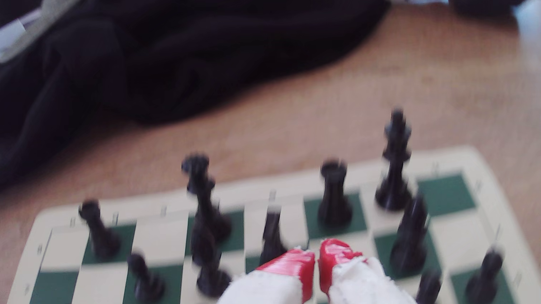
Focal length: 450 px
Query: How far from the camera would you say the spot at pixel column 232, row 174 is in cm? A rough figure will do. Don't use digits.
Result: thirty-one centimetres
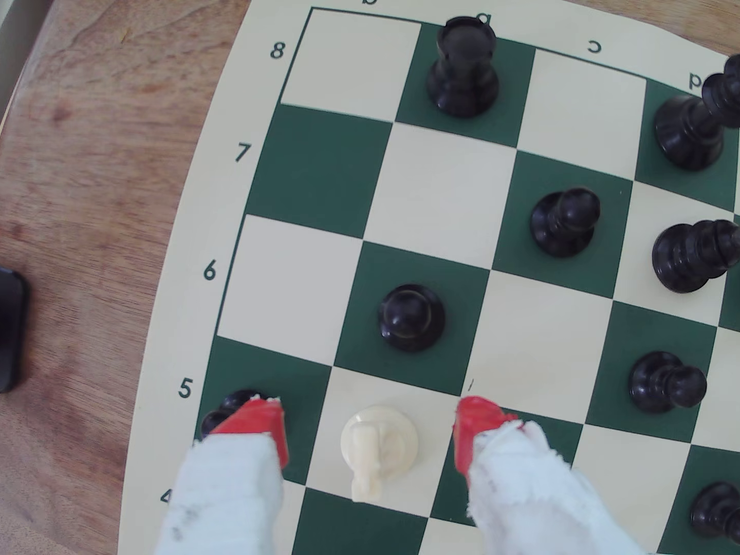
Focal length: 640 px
Query: How far from the camera would you say the spot at pixel column 468, row 273 is in cm? A rough figure will do. Don't use digits.
Result: eighteen centimetres
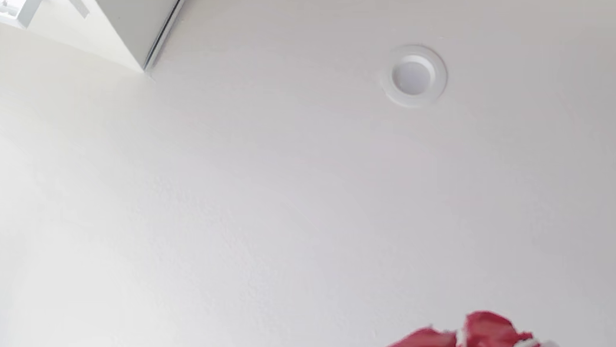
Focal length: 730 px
Query: How far from the camera would you say the spot at pixel column 407, row 15 is in cm? A rough figure will do. Don't use digits.
Result: ninety centimetres
